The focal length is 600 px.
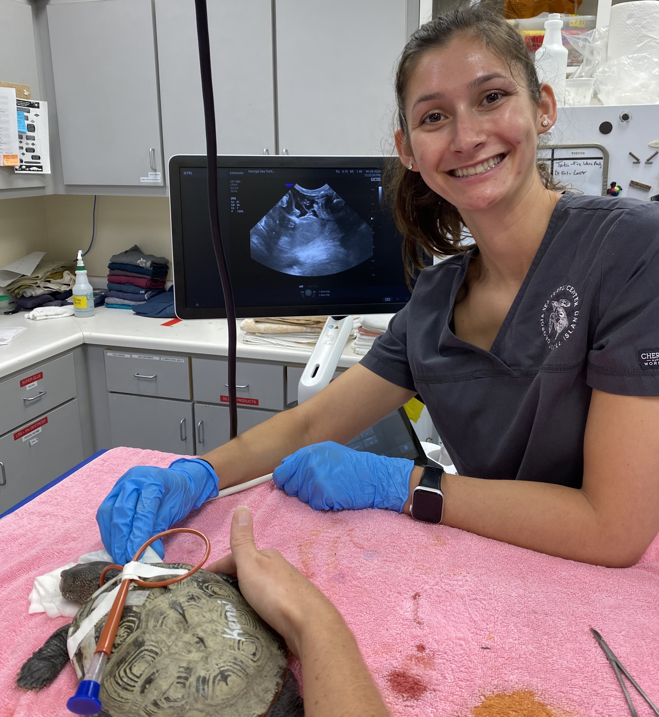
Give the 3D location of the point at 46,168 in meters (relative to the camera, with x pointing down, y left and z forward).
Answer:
(-0.86, 1.28, 2.72)

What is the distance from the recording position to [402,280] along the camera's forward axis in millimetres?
1452

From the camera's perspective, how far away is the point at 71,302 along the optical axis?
9.85ft

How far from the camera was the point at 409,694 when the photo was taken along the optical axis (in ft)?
2.07

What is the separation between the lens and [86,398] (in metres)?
2.65

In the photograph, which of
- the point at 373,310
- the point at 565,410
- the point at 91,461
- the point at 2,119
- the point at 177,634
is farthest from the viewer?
the point at 2,119

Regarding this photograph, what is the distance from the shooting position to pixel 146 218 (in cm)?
318

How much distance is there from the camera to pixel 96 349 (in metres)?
2.59

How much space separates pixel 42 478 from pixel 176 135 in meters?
1.57

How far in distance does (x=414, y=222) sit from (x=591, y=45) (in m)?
0.96

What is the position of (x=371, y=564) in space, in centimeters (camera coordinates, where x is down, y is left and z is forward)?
(29, -6, 85)

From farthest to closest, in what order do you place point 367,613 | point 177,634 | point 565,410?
point 565,410
point 367,613
point 177,634

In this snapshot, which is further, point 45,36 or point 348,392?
point 45,36

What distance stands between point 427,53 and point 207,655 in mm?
952

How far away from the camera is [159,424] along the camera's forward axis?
258 centimetres

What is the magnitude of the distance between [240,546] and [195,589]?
0.32 feet

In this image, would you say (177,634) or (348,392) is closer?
(177,634)

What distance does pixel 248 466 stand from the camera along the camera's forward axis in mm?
1131

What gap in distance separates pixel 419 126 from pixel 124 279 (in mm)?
2257

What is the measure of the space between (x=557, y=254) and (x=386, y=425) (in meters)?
0.65

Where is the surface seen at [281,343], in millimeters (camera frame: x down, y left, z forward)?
(-58, 182, 2309)

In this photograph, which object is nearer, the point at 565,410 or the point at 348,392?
the point at 565,410

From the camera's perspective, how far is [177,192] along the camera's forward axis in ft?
4.21
